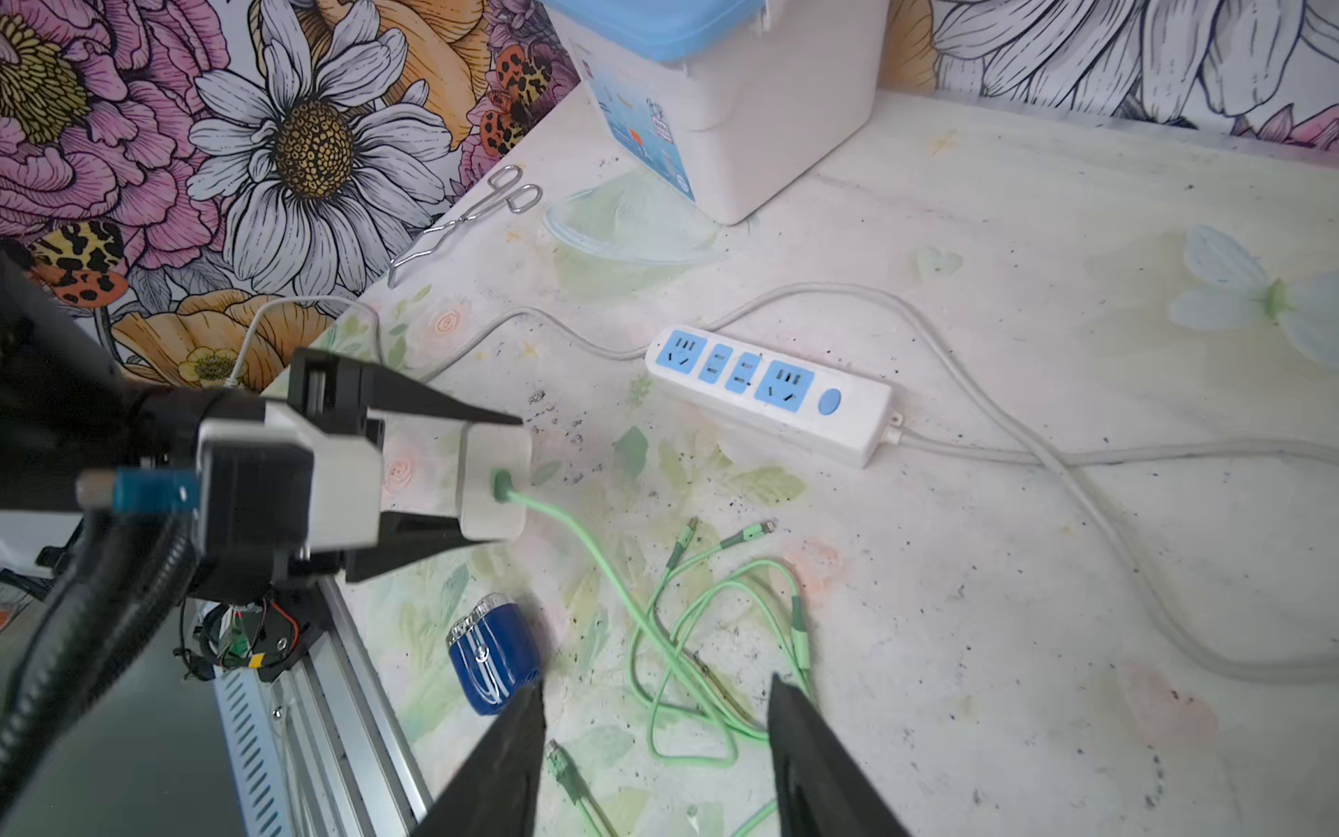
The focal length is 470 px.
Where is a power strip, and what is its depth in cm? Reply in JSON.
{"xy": [825, 408], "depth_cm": 32.7}
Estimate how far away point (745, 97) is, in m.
0.38
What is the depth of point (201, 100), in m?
0.50
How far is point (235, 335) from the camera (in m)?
0.60
